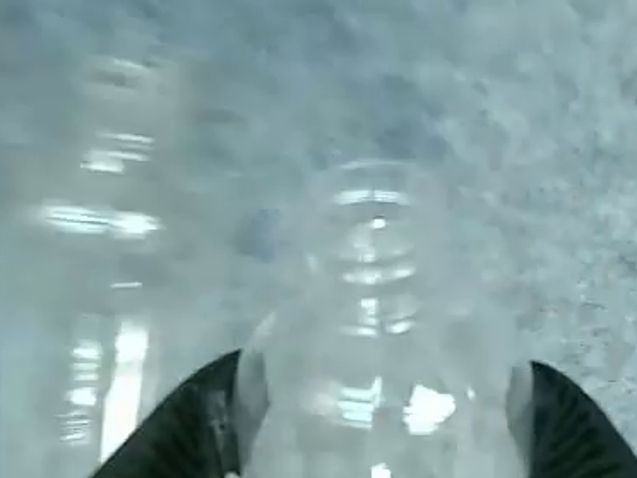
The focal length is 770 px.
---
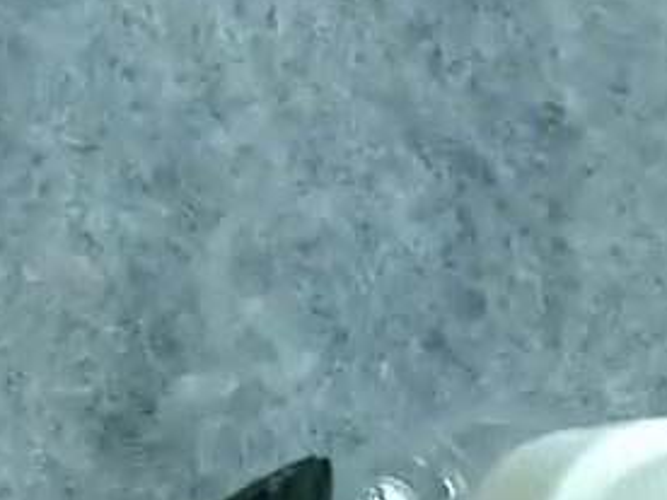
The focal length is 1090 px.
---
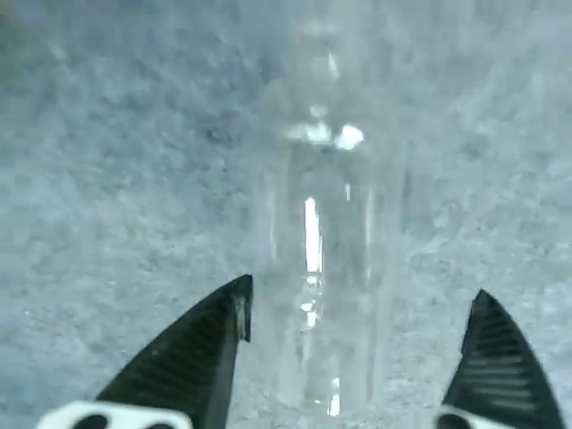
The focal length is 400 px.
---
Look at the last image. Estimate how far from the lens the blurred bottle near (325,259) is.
It's roughly 14.4 centimeters from the lens.
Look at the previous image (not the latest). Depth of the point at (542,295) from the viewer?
Roughly 20.8 centimeters from the viewpoint.
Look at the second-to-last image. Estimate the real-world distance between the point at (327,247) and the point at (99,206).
That's roughly 4.3 centimeters.
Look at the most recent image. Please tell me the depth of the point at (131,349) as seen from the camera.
Somewhere near 17.0 centimeters.
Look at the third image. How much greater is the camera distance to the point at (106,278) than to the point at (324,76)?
Roughly 3.8 centimeters.
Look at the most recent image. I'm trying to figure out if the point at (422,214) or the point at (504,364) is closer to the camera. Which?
Looks like the point at (504,364).
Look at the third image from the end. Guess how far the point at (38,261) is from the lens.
17.5 centimeters.
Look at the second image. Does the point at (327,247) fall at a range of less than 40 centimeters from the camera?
yes
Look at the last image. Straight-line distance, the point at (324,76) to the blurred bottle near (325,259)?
roughly 6.3 centimeters
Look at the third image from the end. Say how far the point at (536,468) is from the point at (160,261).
I'd say 9.8 centimeters.
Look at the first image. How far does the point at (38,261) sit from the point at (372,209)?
7.6 centimeters
